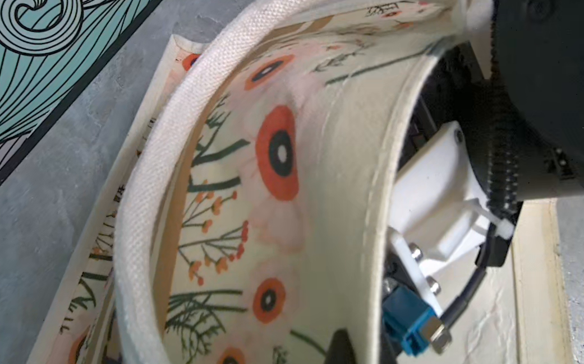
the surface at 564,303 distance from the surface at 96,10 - 64.6 cm
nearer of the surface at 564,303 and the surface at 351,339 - the surface at 351,339
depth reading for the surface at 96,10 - 55.5 cm
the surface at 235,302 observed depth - 14.3 cm
